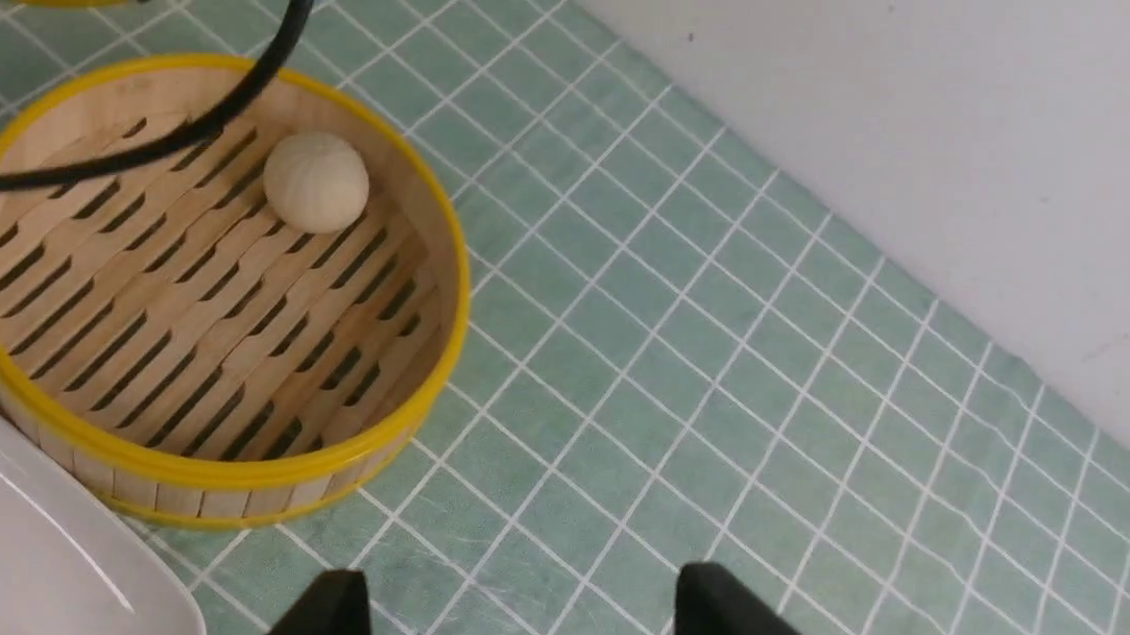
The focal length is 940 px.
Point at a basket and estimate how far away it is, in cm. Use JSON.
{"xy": [218, 350], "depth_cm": 44.8}
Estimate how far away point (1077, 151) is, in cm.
54.9
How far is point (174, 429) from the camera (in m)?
0.430
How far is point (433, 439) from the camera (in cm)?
49.4
